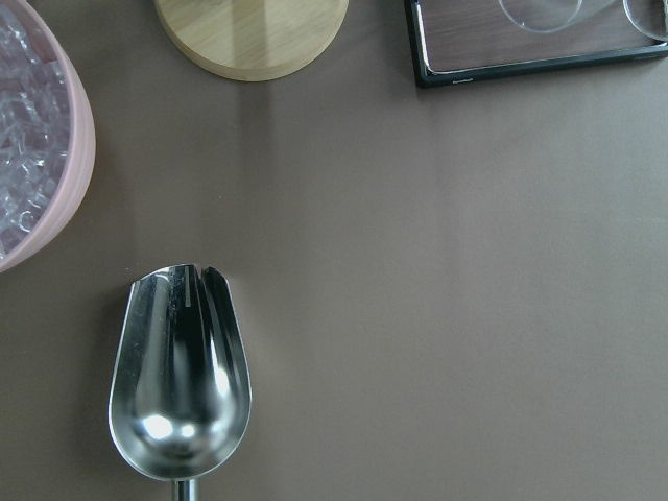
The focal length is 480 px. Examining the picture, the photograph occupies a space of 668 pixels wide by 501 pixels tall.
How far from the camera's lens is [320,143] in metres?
0.370

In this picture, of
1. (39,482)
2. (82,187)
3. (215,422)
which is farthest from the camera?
(39,482)

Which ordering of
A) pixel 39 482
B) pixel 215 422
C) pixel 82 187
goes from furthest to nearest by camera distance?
1. pixel 39 482
2. pixel 215 422
3. pixel 82 187

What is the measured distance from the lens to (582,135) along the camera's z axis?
377 millimetres

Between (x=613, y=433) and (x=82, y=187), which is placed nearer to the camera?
(x=82, y=187)

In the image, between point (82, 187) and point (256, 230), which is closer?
point (82, 187)

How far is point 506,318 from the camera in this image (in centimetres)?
37.2

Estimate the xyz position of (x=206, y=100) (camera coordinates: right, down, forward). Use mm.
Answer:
(-98, -113, 368)

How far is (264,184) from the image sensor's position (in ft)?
1.208

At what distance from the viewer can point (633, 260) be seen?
14.80 inches

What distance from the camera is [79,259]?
1.190 ft

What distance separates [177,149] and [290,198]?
93 millimetres

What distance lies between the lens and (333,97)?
0.371 metres

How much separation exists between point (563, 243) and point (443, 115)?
13.6 centimetres

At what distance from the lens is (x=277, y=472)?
0.365 m

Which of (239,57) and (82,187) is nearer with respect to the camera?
(82,187)

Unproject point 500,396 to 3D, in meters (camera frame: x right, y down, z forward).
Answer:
(0.127, 0.113, 0.371)

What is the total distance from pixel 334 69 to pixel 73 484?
370mm

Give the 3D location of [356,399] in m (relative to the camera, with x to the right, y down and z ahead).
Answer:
(0.016, 0.115, 0.368)

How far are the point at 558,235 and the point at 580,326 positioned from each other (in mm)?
72

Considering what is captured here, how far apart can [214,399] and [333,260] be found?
0.430 feet

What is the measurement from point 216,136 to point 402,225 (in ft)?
0.517

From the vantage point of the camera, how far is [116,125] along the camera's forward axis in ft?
1.198
